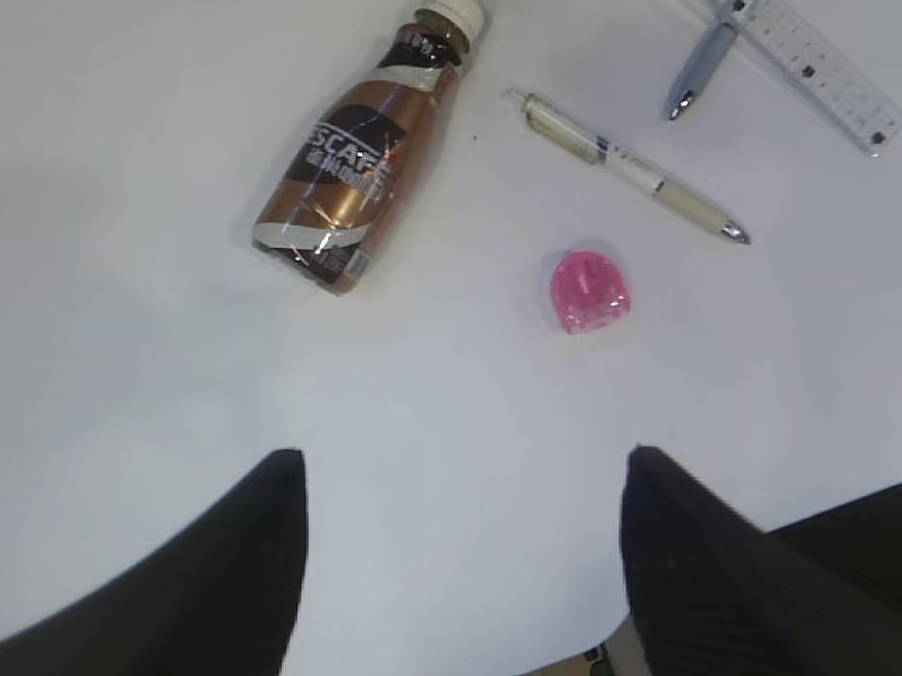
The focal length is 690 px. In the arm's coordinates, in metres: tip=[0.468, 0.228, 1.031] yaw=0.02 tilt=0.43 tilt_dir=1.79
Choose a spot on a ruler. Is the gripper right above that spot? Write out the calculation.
Ruler: pixel (812, 64)
Going straight down, the gripper lands at: (500, 399)
Error right in the picture ~ 0.162 m
Error up in the picture ~ 0.177 m
Picture right, in the arm's axes = (cos(yaw), sin(yaw)) = (cos(0.02), sin(0.02)) = (1.000, 0.020)
Picture up, in the arm's axes = (-sin(yaw), cos(yaw)) = (-0.020, 1.000)
Move = error right * picture right + error up * picture up = 0.162 * (1.000, 0.020) + 0.177 * (-0.020, 1.000) = (0.158, 0.180) m
Target = tip + move = (0.468, 0.228) + (0.158, 0.180) = (0.626, 0.408) m
Distance to move = sqrt(0.158**2 + 0.180**2) = 0.240 m
Lined up (within 0.02 m)? 0.240 >= 0.02, so no
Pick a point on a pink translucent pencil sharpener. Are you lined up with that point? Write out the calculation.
Pink translucent pencil sharpener: pixel (589, 292)
Going straight down, the gripper lands at: (500, 399)
Error right in the picture ~ 0.047 m
Error up in the picture ~ 0.057 m
Picture right, in the arm's axes = (cos(yaw), sin(yaw)) = (cos(0.02), sin(0.02)) = (1.000, 0.020)
Picture up, in the arm's axes = (-sin(yaw), cos(yaw)) = (-0.020, 1.000)
Move = error right * picture right + error up * picture up = 0.047 * (1.000, 0.020) + 0.057 * (-0.020, 1.000) = (0.046, 0.058) m
Target = tip + move = (0.468, 0.228) + (0.046, 0.058) = (0.514, 0.286) m
Distance to move = sqrt(0.046**2 + 0.058**2) = 0.074 m
Lined up (within 0.02 m)? 0.074 >= 0.02, so no
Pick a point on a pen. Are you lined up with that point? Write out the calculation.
Pen: pixel (546, 120)
Going straight down, the gripper lands at: (500, 399)
Error right in the picture ~ 0.025 m
Error up in the picture ~ 0.150 m
Picture right, in the arm's axes = (cos(yaw), sin(yaw)) = (cos(0.02), sin(0.02)) = (1.000, 0.020)
Picture up, in the arm's axes = (-sin(yaw), cos(yaw)) = (-0.020, 1.000)
Move = error right * picture right + error up * picture up = 0.025 * (1.000, 0.020) + 0.150 * (-0.020, 1.000) = (0.022, 0.150) m
Target = tip + move = (0.468, 0.228) + (0.022, 0.150) = (0.490, 0.378) m
Distance to move = sqrt(0.022**2 + 0.150**2) = 0.152 m
Lined up (within 0.02 m)? 0.152 >= 0.02, so no
